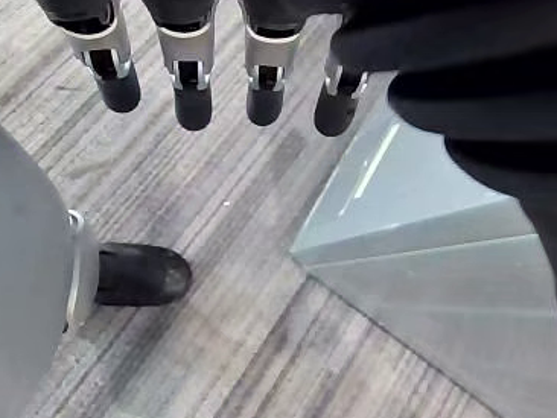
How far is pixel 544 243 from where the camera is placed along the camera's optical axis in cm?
11.1

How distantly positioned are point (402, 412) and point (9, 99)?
0.62 metres

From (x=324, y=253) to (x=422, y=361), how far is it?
230mm

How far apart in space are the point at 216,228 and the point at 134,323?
0.14 meters

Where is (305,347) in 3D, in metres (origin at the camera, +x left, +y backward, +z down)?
(-0.032, -0.588, 0.169)

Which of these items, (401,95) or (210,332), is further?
(210,332)

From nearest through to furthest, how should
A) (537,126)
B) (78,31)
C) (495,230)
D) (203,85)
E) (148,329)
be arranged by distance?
(537,126), (78,31), (203,85), (495,230), (148,329)

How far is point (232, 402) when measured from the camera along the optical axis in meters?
0.56

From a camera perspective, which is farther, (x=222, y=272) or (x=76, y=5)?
(x=222, y=272)

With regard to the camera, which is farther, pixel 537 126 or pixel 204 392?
pixel 204 392

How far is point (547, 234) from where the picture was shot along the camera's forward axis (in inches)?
4.04

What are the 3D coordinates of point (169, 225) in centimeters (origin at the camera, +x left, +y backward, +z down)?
(13.5, -57.0, 2.0)

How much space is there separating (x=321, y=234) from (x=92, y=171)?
287 millimetres

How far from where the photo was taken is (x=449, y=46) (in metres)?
0.05

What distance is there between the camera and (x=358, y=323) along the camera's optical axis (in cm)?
61.1

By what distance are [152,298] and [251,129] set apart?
0.818 ft

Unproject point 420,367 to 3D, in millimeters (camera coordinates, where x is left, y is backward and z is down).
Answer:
(-184, -621, 203)

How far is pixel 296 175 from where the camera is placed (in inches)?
24.58

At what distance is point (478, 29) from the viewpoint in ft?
0.16

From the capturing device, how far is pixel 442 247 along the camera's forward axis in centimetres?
31.0

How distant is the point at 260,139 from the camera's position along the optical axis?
2.040ft

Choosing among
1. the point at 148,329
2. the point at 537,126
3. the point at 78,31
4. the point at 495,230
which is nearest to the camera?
the point at 537,126

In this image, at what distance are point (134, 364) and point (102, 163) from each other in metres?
0.24
